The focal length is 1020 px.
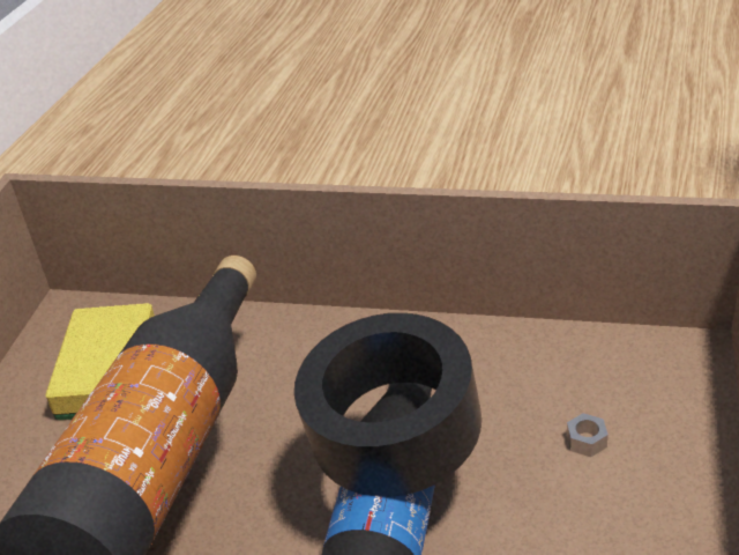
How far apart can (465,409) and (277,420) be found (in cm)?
19.9

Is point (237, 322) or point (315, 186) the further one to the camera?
point (237, 322)

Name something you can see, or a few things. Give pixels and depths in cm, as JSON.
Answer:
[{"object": "nut", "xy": [587, 427], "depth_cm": 72.5}, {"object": "bottle", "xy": [134, 433], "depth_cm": 57.9}]

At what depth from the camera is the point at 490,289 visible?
81.9 cm

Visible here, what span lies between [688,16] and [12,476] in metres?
0.93

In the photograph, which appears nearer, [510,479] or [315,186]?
[510,479]

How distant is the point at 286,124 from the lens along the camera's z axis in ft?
3.67

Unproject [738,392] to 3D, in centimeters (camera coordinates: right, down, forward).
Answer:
(26.9, 8.4, 74.5)

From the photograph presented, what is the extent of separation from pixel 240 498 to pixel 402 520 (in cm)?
14.4

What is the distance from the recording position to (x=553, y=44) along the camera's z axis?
47.62 inches

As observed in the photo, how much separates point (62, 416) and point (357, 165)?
40.4cm

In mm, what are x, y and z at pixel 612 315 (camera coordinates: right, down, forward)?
(193, 30, 811)

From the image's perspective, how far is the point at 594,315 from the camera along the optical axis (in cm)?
81.5

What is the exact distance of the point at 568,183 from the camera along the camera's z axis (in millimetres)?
982

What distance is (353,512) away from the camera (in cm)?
61.9

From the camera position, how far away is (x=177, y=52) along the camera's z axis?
50.56 inches

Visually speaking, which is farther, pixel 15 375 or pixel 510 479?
pixel 15 375

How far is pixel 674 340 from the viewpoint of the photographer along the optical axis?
2.606 ft
